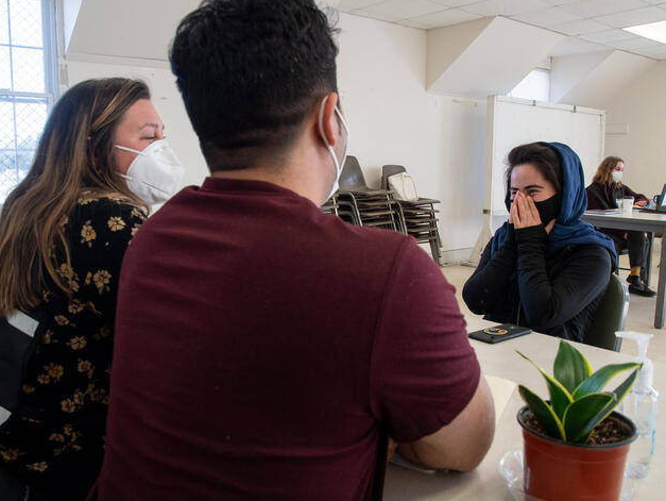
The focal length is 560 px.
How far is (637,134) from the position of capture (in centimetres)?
771

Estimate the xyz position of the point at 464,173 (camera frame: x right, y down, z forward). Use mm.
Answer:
(1465, -851, 6271)

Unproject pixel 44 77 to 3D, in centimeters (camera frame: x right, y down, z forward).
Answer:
(-193, -116, 377)

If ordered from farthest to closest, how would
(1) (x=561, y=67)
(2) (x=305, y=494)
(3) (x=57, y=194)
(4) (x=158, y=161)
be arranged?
1. (1) (x=561, y=67)
2. (4) (x=158, y=161)
3. (3) (x=57, y=194)
4. (2) (x=305, y=494)

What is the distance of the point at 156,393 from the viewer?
647 millimetres

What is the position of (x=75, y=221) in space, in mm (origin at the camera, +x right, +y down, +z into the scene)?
(-516, -58, 1133)

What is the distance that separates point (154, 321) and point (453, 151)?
577cm

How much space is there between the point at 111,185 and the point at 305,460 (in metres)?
0.98

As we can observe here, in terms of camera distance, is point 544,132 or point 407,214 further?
point 544,132

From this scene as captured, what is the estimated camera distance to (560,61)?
23.9 ft

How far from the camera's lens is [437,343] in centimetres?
60

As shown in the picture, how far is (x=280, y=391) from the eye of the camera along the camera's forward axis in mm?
592

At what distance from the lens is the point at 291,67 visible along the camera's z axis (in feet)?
2.24

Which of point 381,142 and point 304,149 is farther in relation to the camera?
point 381,142

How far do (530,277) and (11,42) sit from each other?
3.58 meters

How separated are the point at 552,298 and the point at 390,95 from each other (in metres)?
4.11

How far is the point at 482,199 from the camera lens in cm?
651

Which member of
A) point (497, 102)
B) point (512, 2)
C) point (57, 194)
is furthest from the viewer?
point (497, 102)

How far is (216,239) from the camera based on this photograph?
634 millimetres

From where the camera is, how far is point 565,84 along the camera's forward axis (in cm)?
728

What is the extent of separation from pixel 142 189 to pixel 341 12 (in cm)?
392

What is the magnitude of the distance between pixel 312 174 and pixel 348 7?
4.56 metres

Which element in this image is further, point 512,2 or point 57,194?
point 512,2
